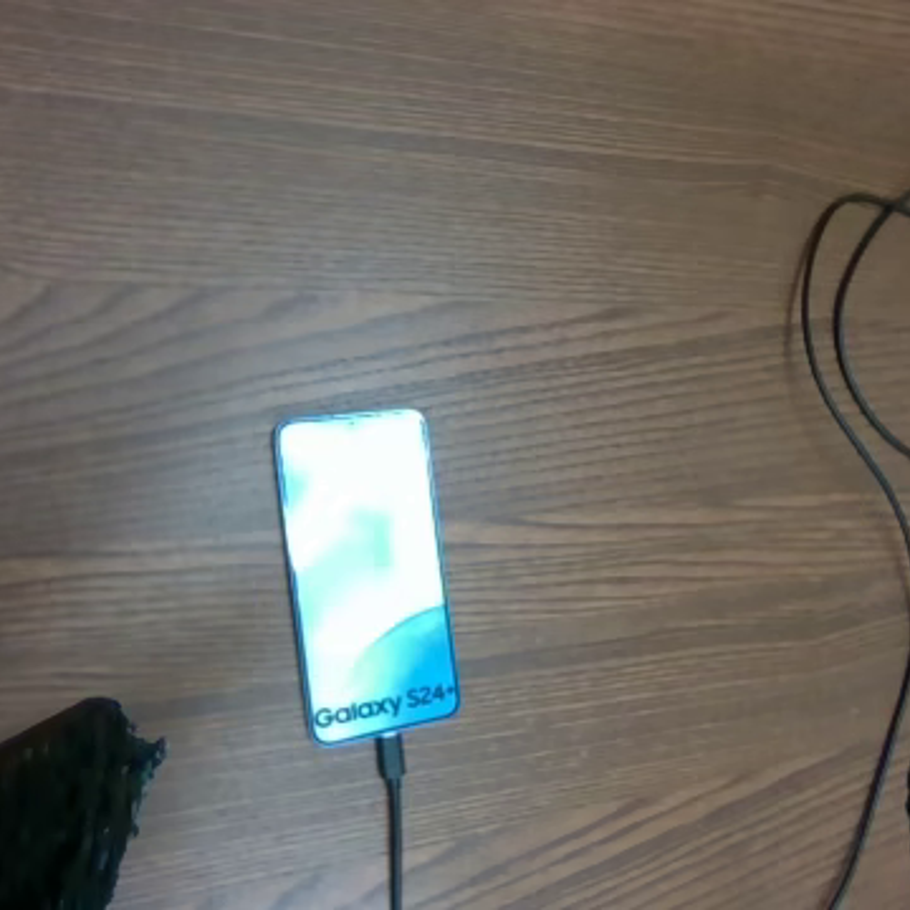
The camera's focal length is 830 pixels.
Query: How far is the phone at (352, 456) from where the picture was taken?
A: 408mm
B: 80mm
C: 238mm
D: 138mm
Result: A: 408mm
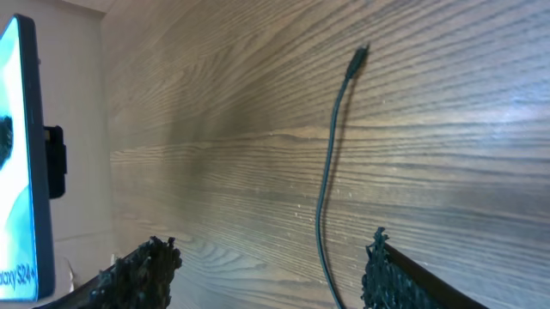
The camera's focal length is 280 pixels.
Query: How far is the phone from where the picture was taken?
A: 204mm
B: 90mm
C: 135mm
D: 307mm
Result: C: 135mm
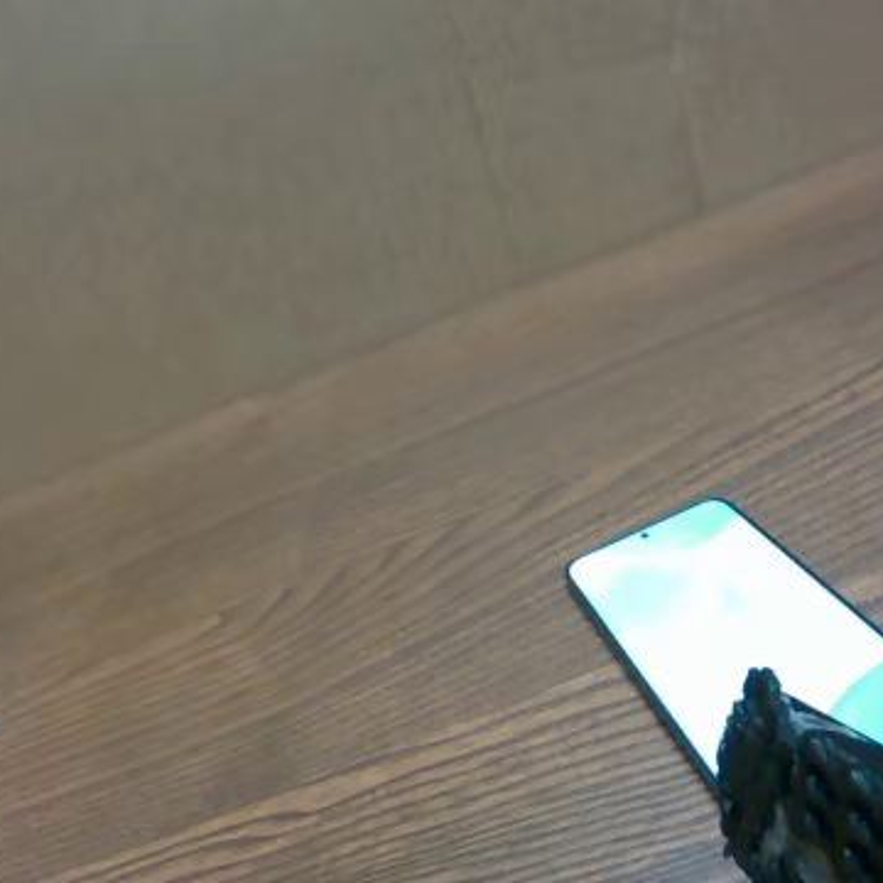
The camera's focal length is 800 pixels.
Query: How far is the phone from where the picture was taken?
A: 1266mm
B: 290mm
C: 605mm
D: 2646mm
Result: B: 290mm
